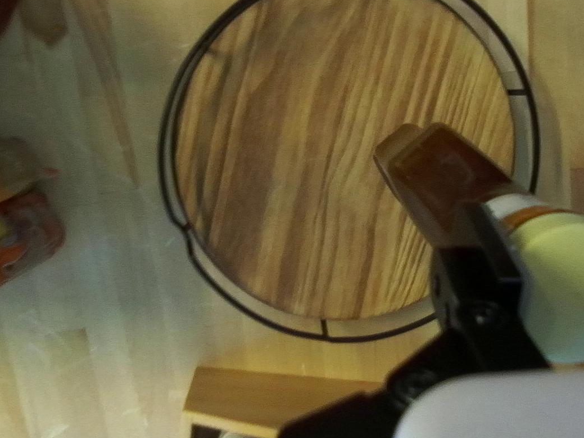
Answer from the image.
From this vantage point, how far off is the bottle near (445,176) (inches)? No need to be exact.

9 inches

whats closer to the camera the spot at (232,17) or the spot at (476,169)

the spot at (476,169)

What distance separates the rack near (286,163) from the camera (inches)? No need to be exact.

15 inches

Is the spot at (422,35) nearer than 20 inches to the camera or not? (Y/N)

Y

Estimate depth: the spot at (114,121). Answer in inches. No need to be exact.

16 inches

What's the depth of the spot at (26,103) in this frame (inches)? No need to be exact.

16 inches

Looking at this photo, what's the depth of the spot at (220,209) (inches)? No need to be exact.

16 inches

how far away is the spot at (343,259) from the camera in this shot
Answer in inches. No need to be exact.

16 inches

